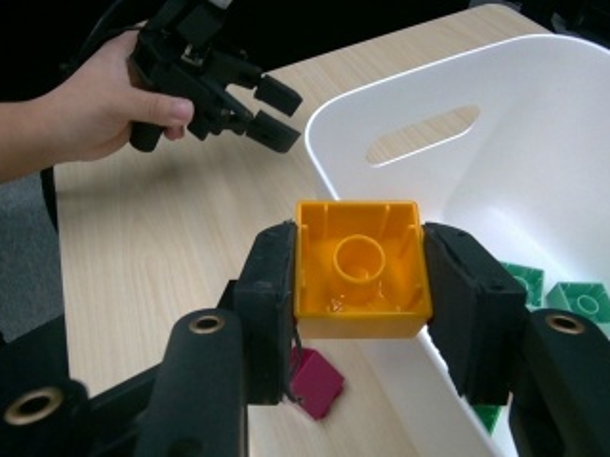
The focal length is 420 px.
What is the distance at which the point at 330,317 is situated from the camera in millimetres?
92

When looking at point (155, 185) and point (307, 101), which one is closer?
point (155, 185)

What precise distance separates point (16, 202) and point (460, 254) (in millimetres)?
1530

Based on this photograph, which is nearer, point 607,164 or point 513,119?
point 607,164

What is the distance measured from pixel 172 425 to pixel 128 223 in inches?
14.12

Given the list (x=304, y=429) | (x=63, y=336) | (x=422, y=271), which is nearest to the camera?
(x=422, y=271)

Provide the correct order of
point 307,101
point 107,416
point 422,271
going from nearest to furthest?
1. point 107,416
2. point 422,271
3. point 307,101

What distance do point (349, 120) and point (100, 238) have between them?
258mm

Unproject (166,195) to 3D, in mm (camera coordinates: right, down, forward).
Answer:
(-129, -31, 395)

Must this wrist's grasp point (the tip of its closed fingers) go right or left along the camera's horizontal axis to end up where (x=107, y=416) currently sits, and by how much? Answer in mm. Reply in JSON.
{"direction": "left", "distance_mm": 43}

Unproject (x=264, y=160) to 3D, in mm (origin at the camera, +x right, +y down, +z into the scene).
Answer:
(-40, -67, 409)

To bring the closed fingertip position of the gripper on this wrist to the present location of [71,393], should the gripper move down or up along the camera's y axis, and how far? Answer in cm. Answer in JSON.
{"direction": "down", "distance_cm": 1.7}

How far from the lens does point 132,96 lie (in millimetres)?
300

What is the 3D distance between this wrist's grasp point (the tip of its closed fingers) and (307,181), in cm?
27.9

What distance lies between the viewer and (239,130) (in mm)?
319

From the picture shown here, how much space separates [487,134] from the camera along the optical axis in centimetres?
28.2

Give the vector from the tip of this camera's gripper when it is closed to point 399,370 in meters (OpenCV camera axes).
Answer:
(0.030, 0.059, 0.077)

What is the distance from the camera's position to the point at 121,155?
1.433ft

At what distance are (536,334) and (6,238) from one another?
1450 millimetres

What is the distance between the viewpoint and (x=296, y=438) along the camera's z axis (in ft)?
0.84

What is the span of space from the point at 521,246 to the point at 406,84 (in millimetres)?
167

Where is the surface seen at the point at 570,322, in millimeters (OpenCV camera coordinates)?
(44, 16, 66)

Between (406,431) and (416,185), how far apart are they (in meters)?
0.16

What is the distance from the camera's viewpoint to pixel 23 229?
1229 millimetres

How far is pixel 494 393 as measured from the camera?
75 mm

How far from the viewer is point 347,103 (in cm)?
21.8
